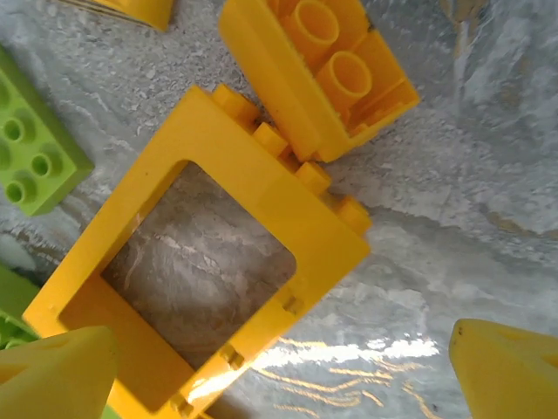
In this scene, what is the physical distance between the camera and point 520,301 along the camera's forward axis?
0.369 ft

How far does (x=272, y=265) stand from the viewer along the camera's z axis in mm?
126

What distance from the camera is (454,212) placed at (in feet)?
0.367

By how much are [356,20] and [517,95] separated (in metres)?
0.056

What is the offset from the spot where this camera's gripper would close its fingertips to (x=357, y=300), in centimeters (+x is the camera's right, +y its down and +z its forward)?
(2.7, -0.3, 2.9)

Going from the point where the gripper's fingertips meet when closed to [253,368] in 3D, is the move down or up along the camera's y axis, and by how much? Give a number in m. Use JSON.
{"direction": "down", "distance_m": 0.028}

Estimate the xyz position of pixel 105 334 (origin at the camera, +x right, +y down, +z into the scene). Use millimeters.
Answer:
(-46, 33, 89)

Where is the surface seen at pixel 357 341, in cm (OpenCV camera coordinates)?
(2.8, 4.9, 12.5)

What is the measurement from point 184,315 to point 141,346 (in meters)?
0.019

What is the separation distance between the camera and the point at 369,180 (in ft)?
0.378

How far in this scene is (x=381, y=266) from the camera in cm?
11.9

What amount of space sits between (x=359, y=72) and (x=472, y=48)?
4.3 cm

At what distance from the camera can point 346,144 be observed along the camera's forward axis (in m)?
0.083

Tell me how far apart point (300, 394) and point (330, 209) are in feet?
0.278

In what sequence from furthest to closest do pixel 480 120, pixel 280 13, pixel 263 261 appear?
pixel 263 261, pixel 480 120, pixel 280 13

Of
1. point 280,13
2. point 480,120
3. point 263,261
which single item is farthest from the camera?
point 263,261

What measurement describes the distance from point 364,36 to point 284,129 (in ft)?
0.110

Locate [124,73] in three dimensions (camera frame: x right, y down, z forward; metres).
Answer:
(-0.058, -0.050, 0.125)

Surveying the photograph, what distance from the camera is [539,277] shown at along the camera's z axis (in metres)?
0.110

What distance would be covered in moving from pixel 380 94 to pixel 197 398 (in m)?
0.106

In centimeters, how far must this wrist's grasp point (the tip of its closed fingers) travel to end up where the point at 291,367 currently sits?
4.6

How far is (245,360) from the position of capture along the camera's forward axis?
0.099m

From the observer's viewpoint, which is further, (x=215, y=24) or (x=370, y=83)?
(x=215, y=24)

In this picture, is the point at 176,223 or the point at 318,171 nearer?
the point at 318,171

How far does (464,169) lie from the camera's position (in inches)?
4.30

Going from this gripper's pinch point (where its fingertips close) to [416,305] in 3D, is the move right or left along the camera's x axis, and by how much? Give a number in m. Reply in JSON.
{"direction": "right", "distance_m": 0.047}

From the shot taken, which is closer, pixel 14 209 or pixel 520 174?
pixel 520 174
